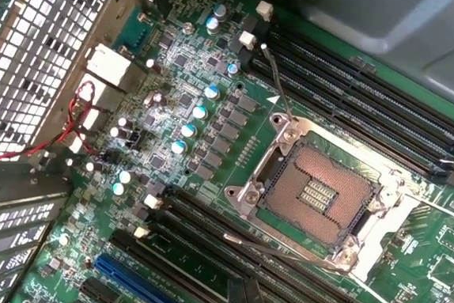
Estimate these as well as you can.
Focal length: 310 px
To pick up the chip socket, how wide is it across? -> Looks like 59 millimeters.
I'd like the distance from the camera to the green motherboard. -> Its depth is about 194 millimeters.
